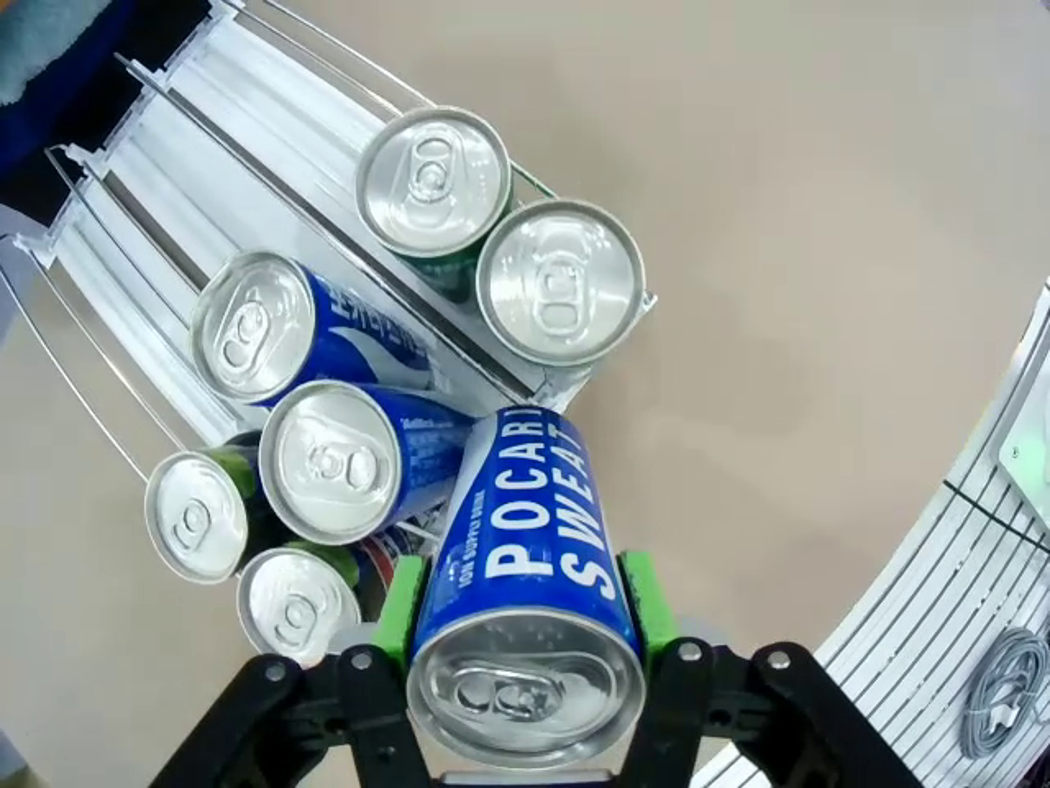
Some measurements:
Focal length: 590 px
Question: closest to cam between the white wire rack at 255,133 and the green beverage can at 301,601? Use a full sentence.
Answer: Looking at the white wire rack at 255,133 and the green beverage can at 301,601, what sits nearer the lens is the green beverage can.

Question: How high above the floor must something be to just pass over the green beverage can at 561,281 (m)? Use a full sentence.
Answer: Measured up from the floor, the highest point of the green beverage can at 561,281 is at 0.141 meters.

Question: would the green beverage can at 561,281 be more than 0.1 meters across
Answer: no

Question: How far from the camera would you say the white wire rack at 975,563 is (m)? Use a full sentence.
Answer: From the look of it, the white wire rack at 975,563 is 0.437 meters from the camera.

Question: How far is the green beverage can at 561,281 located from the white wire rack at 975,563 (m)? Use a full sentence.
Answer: From the green beverage can at 561,281 to the white wire rack at 975,563 it is 0.529 meters.

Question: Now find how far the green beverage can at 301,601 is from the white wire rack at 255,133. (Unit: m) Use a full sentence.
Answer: The direct distance between the white wire rack at 255,133 and the green beverage can at 301,601 works out to 0.288 meters.

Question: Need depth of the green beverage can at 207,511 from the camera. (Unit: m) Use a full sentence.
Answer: The camera is separated from the green beverage can at 207,511 by 0.202 meters.

